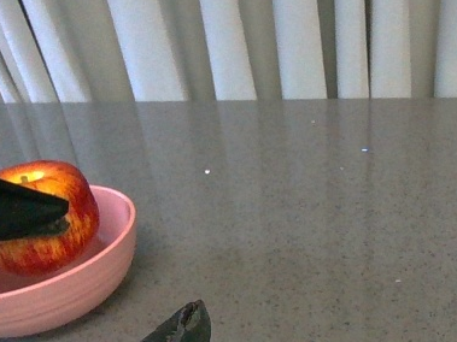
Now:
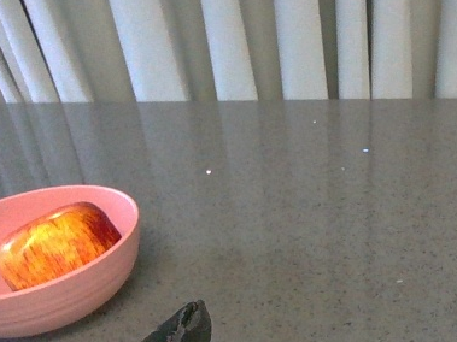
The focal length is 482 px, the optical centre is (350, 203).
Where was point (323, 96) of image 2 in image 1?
[322, 96]
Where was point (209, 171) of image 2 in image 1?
[207, 171]
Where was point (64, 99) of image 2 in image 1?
[63, 99]
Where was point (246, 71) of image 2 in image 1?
[245, 71]
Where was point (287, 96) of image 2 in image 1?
[286, 96]
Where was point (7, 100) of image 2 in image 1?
[6, 100]
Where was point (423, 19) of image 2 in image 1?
[422, 19]
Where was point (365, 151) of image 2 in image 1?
[364, 150]
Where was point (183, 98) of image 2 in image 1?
[182, 98]
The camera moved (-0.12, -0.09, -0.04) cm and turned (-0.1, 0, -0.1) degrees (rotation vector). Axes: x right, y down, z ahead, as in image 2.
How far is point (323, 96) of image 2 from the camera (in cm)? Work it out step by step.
Same point in image 1: (322, 96)
Lens distortion: small
Without the rotation = (322, 96) rotated by (0.1, 0, 0.1) degrees = (322, 95)
Shift in x = 322 - 323 = -1 px, too small to triangulate
Depth by eye ~ 69.7 cm
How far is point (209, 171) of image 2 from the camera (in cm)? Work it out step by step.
Same point in image 1: (207, 171)
Lens distortion: small
Without the rotation = (207, 171) rotated by (0.1, 0, 0.1) degrees = (207, 170)
Shift in x = 207 - 209 = -2 px, too small to triangulate
Depth by eye ~ 50.4 cm
